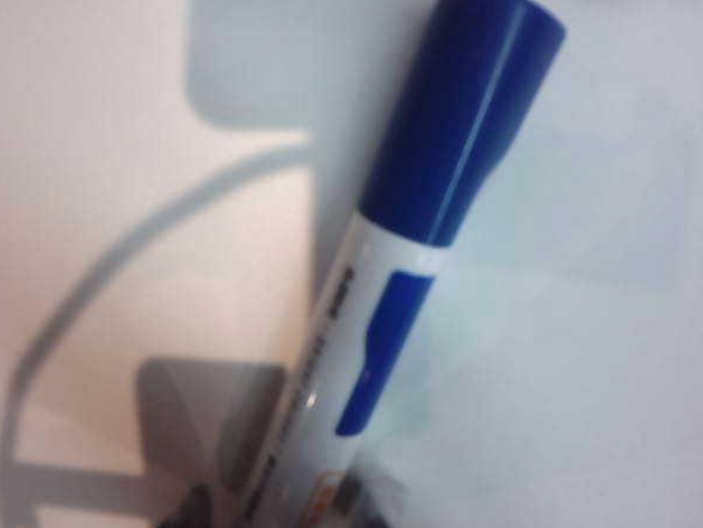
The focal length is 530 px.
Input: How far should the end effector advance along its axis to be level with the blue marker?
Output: 7 mm.
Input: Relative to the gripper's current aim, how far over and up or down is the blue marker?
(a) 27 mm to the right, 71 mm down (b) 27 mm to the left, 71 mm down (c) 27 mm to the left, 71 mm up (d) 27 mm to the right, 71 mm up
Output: (d)
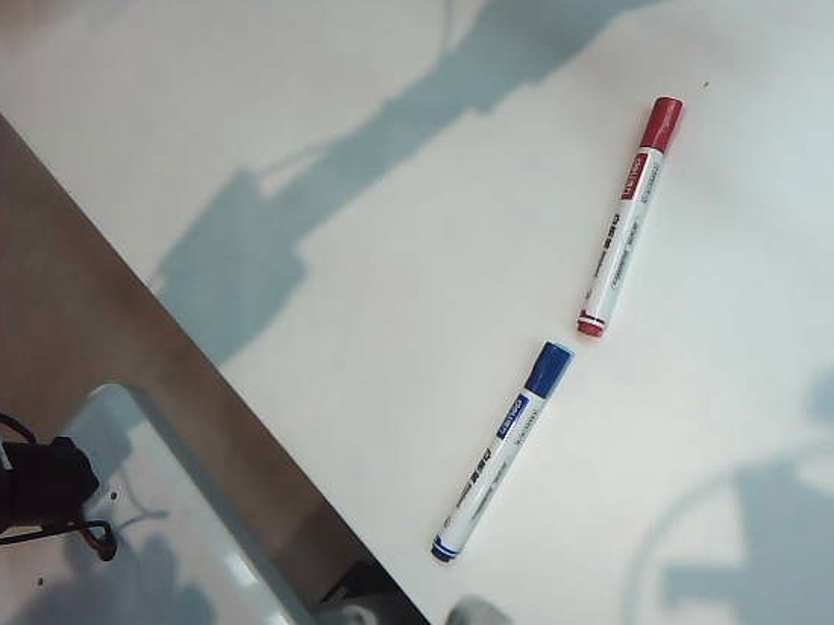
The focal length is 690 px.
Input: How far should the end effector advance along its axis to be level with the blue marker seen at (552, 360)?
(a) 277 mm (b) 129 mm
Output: (a)
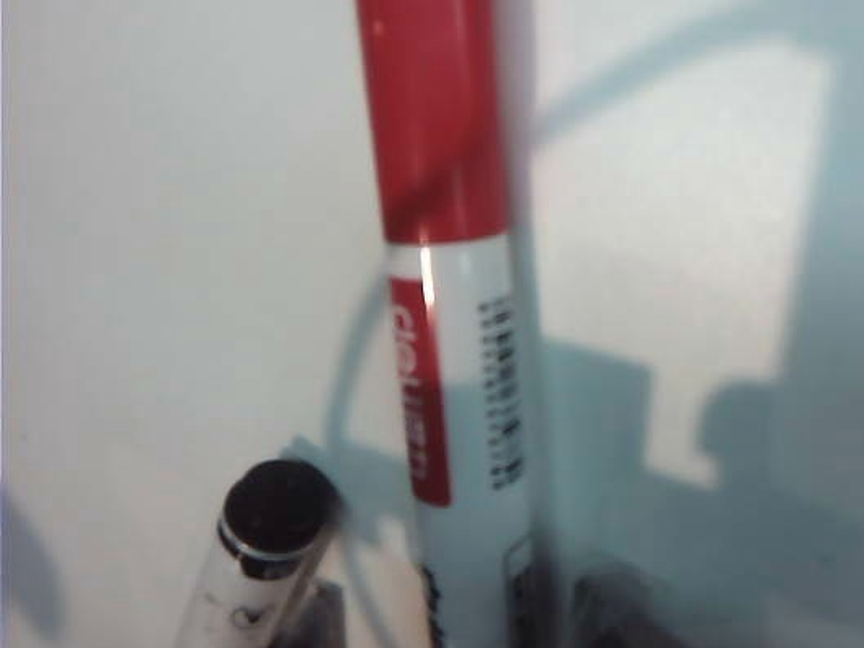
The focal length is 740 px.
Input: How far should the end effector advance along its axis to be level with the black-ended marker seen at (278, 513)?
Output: 16 mm.
